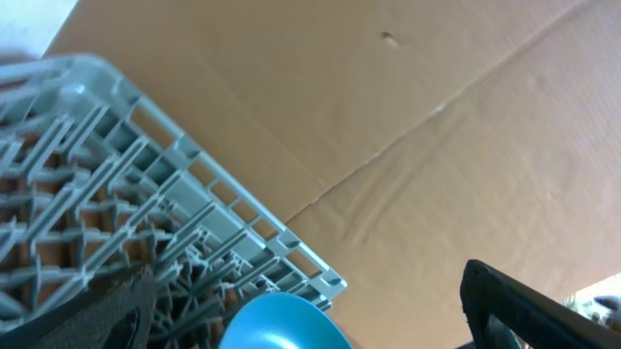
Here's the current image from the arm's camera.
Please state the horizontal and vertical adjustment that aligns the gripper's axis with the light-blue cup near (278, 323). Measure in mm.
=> Move the gripper 29 mm left and 191 mm down.
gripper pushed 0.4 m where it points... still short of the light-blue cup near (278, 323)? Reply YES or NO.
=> NO
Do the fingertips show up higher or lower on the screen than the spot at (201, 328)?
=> The fingertips are higher in the image.
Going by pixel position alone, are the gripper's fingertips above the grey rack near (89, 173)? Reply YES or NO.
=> NO.
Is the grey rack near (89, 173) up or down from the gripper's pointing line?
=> In the tool frame, pointing straight at the grey rack near (89, 173) requires the gripper to move down.
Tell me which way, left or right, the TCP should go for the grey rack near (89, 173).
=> It's left for the grey rack near (89, 173).
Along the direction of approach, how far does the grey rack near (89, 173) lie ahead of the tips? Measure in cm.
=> Still 24.8 cm.
